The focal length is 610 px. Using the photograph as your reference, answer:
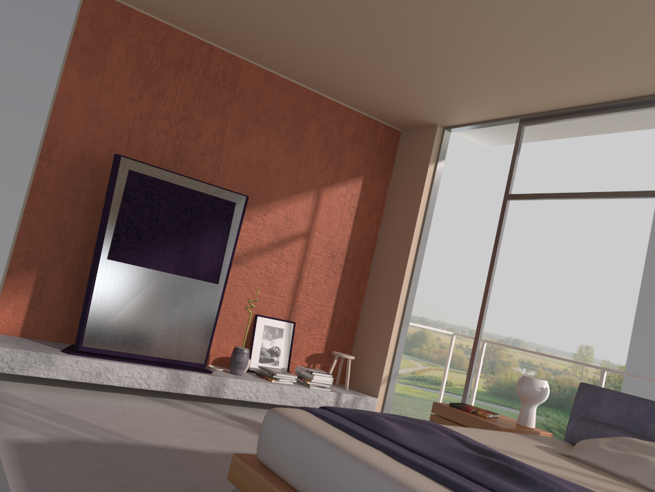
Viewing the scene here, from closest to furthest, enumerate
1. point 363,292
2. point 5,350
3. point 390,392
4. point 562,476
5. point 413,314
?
point 562,476
point 5,350
point 390,392
point 363,292
point 413,314

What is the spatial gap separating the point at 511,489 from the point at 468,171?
2204cm

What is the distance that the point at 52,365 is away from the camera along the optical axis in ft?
14.6

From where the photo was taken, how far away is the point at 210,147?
5654 mm

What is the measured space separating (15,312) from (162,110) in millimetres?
2070

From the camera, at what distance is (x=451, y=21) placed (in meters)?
4.22

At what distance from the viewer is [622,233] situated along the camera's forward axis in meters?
22.6

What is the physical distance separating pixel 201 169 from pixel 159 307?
137cm

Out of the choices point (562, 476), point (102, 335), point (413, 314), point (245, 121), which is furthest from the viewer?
point (413, 314)

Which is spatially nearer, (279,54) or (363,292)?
(279,54)

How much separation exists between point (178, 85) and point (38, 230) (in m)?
1.73

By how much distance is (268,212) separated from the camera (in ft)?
19.8

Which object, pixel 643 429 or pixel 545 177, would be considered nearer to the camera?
pixel 643 429

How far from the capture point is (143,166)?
493 centimetres

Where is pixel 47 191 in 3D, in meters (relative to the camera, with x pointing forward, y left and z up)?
(4.91, 2.25, 0.44)

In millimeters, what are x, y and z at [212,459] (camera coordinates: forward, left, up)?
(3745, 702, -1304)

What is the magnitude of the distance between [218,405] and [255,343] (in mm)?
792

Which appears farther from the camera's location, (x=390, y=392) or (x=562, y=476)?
(x=390, y=392)

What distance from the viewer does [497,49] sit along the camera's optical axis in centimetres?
447

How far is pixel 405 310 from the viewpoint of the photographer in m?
6.27

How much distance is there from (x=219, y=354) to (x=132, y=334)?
1132mm

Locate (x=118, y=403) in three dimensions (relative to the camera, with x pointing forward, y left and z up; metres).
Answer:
(4.57, 1.57, -1.18)

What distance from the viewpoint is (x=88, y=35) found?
502 centimetres
